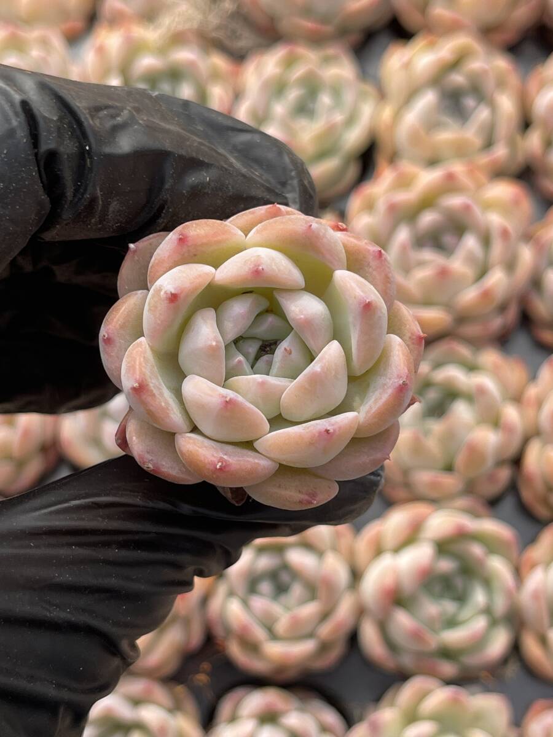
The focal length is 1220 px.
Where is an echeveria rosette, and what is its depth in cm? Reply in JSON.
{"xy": [259, 355], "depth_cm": 20.0}
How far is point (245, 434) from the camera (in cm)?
19.2
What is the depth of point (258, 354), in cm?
20.0
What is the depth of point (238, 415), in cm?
18.8
